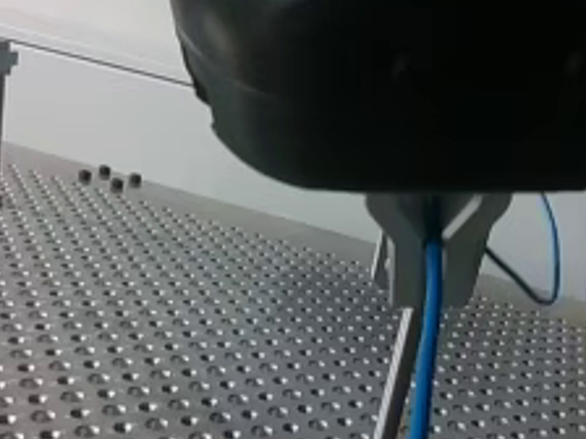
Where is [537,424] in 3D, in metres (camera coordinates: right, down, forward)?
(0.126, 0.106, 0.397)

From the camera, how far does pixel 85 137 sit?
49.94 inches

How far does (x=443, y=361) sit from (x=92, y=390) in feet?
0.655

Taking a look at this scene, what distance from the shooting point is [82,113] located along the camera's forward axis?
1259mm

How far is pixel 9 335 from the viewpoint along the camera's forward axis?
1.300 ft

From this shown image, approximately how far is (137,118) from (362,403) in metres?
0.916

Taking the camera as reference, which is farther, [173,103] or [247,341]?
[173,103]

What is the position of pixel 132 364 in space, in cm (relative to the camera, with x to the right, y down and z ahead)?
(-7.7, 7.0, 39.0)

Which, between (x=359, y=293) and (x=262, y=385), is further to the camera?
(x=359, y=293)

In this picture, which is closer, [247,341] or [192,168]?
[247,341]

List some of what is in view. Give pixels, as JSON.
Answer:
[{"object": "blue cable", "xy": [419, 408]}]

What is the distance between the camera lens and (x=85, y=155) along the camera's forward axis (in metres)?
1.276

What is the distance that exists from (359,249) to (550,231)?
482mm

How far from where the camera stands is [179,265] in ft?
1.751

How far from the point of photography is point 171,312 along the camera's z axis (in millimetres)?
459

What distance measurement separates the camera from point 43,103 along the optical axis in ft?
4.197

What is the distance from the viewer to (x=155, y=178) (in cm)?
124.4

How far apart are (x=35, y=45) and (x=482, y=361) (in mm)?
1006
